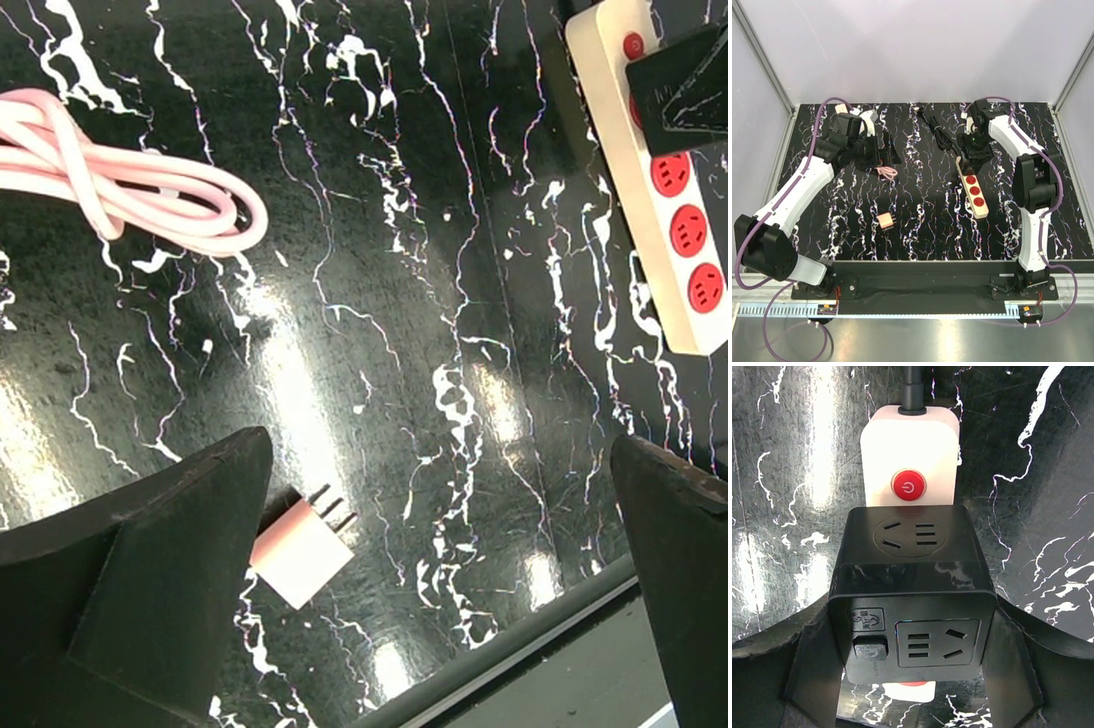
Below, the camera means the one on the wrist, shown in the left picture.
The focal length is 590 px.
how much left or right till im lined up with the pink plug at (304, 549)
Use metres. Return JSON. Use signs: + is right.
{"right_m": -0.076}
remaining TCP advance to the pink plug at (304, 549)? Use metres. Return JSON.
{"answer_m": 0.048}
